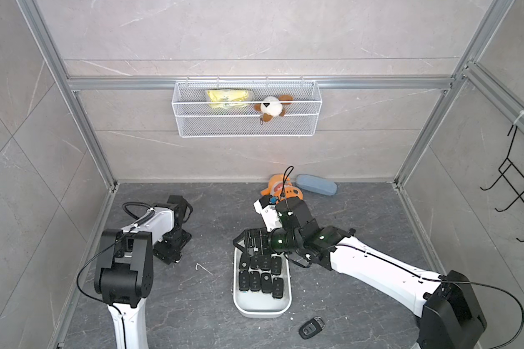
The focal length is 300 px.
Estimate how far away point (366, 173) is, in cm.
124.7
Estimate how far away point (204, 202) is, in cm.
117.3
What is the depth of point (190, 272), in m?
0.977
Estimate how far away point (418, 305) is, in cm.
47.1
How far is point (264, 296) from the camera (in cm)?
91.5
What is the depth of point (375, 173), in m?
1.260
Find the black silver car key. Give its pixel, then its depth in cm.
(309, 329), 84.6 cm
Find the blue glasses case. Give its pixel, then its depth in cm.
(316, 184), 117.9 cm
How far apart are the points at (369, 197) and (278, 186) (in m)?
0.374
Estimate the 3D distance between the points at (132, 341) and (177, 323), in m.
0.273
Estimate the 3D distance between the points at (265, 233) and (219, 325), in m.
0.327
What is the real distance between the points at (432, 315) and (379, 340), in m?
0.471
